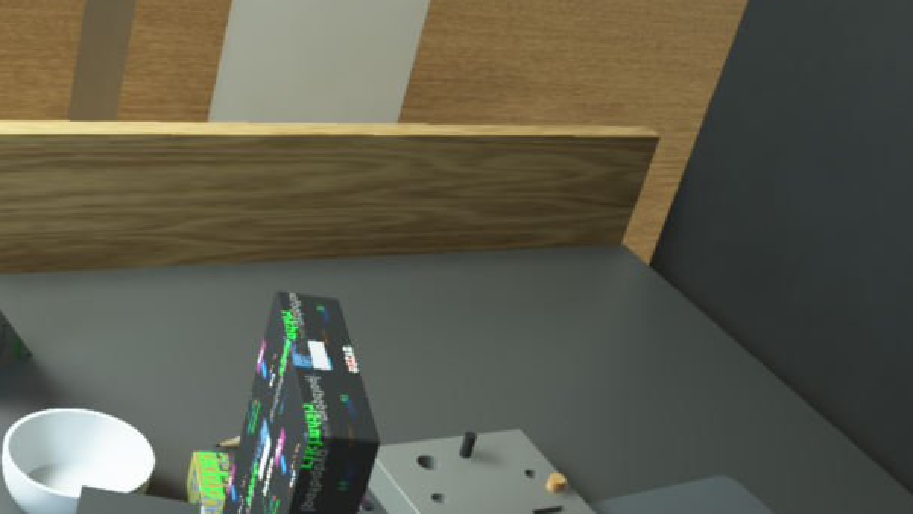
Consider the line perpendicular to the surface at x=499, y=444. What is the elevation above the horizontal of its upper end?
90 deg.
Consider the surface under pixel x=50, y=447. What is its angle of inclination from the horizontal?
63 deg.
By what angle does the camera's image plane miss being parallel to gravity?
26 deg.
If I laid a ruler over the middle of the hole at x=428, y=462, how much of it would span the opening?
1.6 cm.
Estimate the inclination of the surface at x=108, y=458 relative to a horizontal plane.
62 deg.
